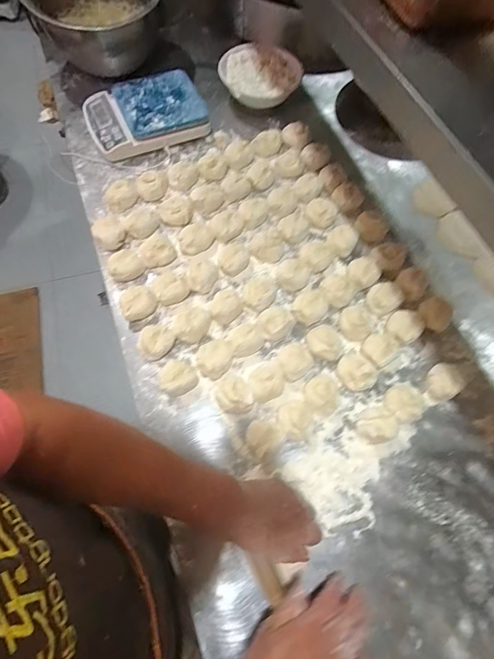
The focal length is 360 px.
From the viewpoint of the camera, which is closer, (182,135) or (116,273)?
(116,273)

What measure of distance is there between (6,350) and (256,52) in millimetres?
1159

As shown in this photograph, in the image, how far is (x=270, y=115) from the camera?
0.712 metres

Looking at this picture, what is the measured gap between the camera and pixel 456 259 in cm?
60.4

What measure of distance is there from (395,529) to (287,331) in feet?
0.976

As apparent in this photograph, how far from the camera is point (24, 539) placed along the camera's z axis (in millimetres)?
222

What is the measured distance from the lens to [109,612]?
0.877 feet

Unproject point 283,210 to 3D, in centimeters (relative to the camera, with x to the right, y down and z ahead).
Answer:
(6.4, -20.5, 62.9)

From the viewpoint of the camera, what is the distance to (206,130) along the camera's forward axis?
685mm

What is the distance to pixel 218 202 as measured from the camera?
0.634m

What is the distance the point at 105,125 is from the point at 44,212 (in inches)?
38.57

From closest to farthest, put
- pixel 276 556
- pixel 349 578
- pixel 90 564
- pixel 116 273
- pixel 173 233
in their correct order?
pixel 90 564
pixel 276 556
pixel 349 578
pixel 116 273
pixel 173 233

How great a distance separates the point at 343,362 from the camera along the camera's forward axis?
535mm

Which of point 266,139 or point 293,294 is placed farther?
point 266,139

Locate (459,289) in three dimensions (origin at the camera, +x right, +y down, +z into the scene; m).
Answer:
(0.346, -0.065, 0.591)

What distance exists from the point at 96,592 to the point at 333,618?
10.90 inches

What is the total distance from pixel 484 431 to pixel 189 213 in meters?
0.559

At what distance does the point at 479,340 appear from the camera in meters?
0.561

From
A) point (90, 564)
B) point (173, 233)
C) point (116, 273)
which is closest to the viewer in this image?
point (90, 564)

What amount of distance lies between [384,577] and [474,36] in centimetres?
61.3

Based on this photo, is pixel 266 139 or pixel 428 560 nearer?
pixel 428 560

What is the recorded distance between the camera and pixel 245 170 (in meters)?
0.674

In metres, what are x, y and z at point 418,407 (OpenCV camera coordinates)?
(0.229, 0.104, 0.486)
